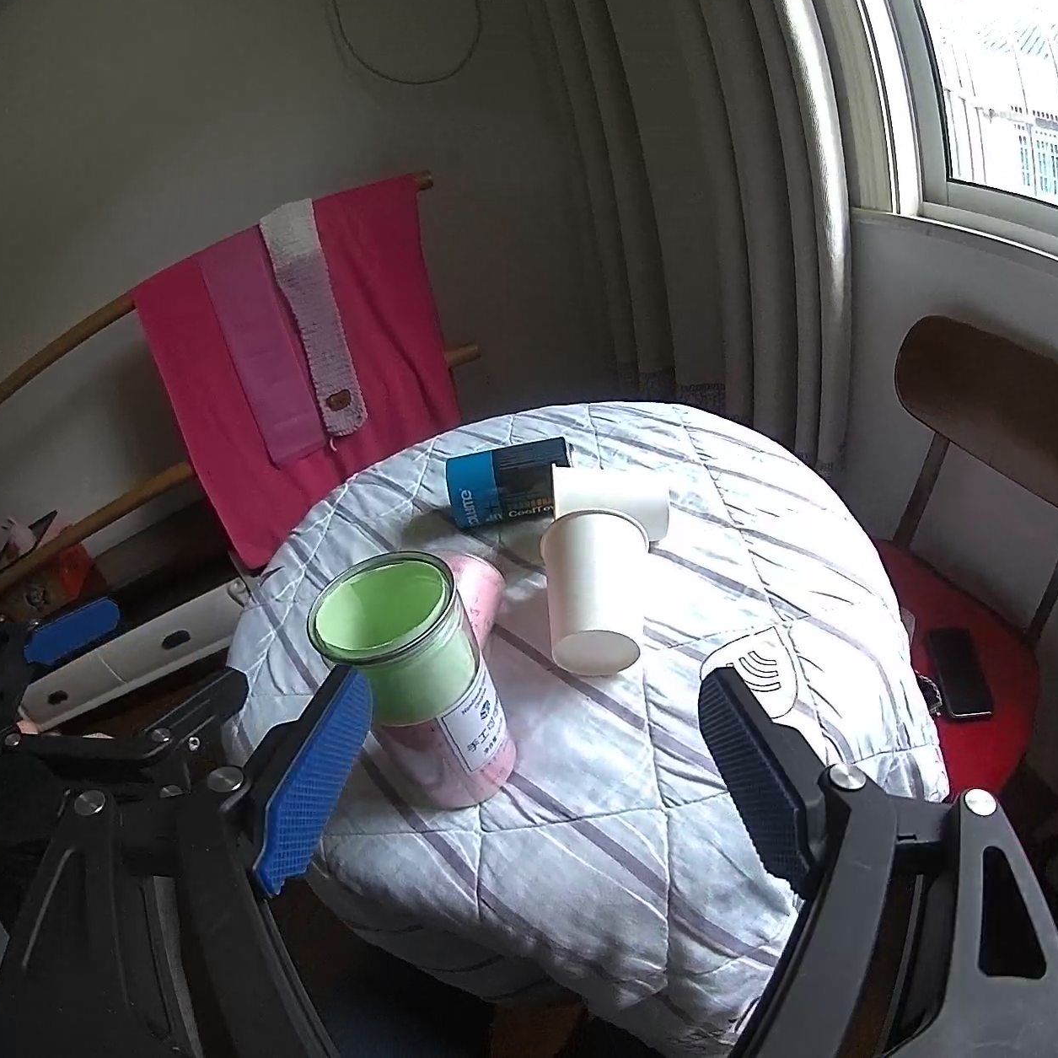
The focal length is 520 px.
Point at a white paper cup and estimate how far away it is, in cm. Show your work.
Position in the image: (595, 553)
Edges: (594, 509), (594, 675)
Size in pixels = 675 - 509 = 166 px
Physical size ~ 10.3 cm
Distance = focal length * physical size / size in pixels = 520 * 10.3 / 166 = 32.3 cm
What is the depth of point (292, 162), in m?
1.015
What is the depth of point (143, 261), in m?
0.972
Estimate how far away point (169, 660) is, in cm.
126.1
